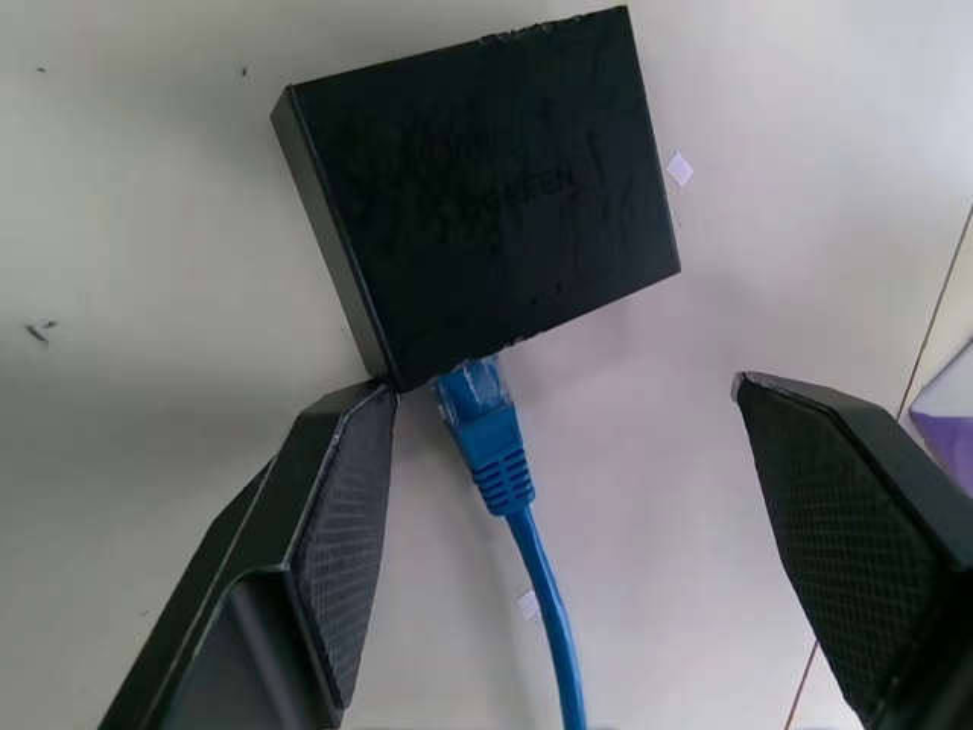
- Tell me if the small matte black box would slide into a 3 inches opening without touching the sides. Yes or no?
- yes
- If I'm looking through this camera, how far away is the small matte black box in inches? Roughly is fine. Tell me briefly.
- 4 inches, roughly.
